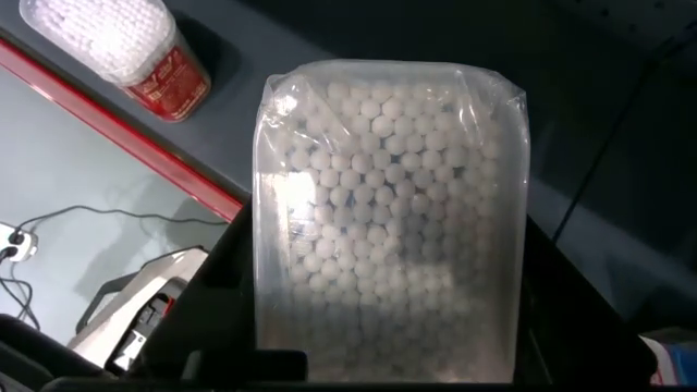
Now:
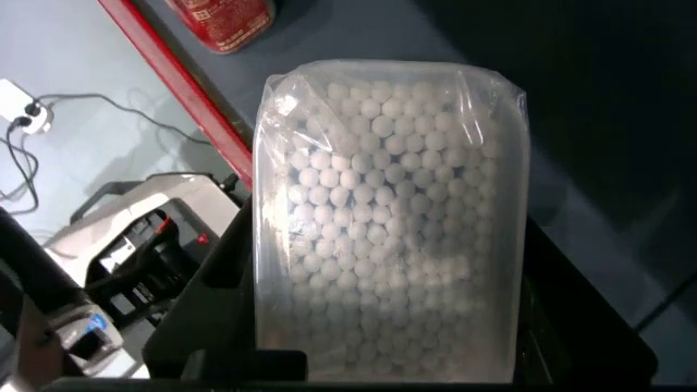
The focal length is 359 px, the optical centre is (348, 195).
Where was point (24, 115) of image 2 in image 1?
[9, 246]
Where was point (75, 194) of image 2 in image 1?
[76, 304]
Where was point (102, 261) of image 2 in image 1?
[117, 361]
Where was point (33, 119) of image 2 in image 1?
[18, 247]
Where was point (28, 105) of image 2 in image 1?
[11, 235]
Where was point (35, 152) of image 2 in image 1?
[26, 278]
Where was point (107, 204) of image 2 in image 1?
[108, 304]
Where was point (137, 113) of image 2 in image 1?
[118, 212]
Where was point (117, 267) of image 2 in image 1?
[131, 362]
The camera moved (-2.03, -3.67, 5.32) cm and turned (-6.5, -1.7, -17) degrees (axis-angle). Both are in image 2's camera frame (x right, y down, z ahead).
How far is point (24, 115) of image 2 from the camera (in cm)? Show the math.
Same point in image 1: (9, 246)
Lens distortion: small
With the camera's turn undone = (9, 246) rotated by (6.5, 1.7, 17) degrees = (32, 107)
Shift in x = 32 - 24 = 8 px, too small to triangulate
Depth: about 113.2 cm
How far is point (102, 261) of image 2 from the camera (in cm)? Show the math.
Same point in image 1: (117, 361)
Lens distortion: small
With the camera's turn undone = (117, 361) rotated by (6.5, 1.7, 17) degrees = (109, 244)
Shift in y = 244 - 261 = -17 px
Pixels from centre = 244 - 195 = 49 px
Depth = (focal length * move down - pixels from centre * move ahead) / shift = (359 * (-3.67) - 49 * 5.32) / (-17) = (-1317.53 - 260.68) / (-17) = -1578.21 / (-17) = 92.8 cm
